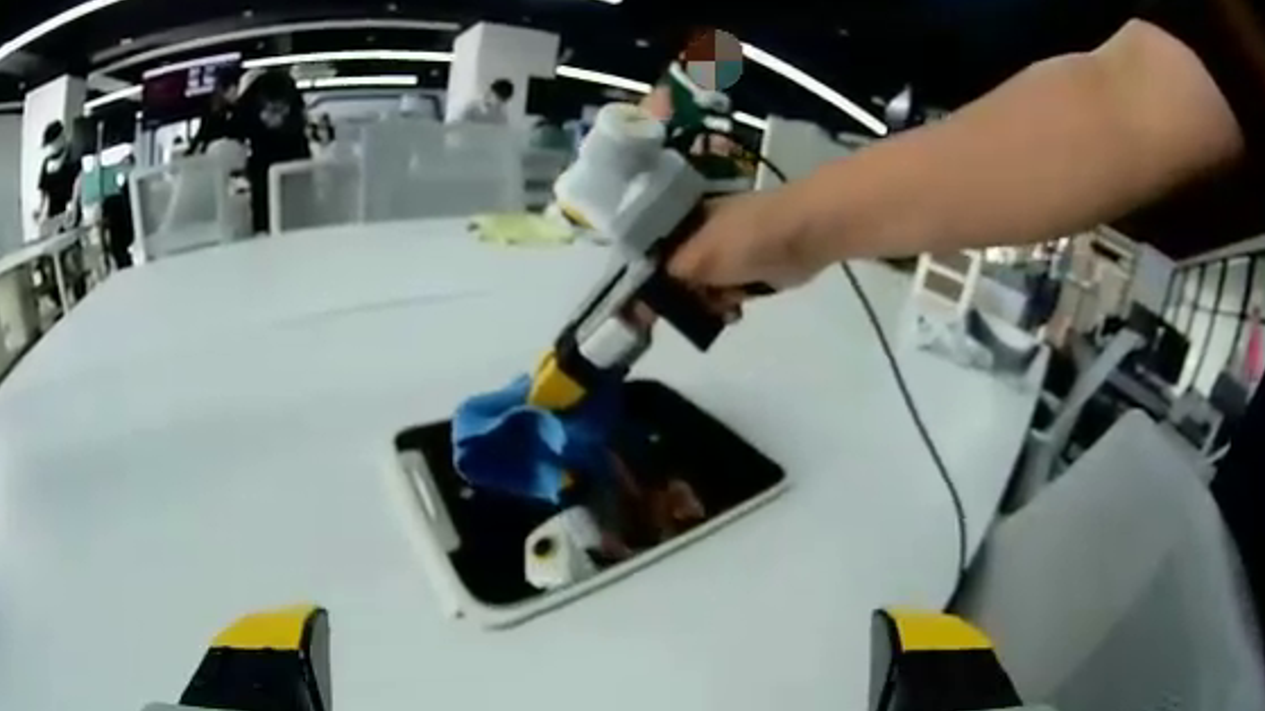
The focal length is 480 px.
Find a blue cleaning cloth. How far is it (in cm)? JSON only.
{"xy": [512, 447], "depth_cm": 30.2}
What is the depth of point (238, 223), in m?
1.657
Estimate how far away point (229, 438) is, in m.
0.280
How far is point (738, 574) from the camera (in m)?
0.243
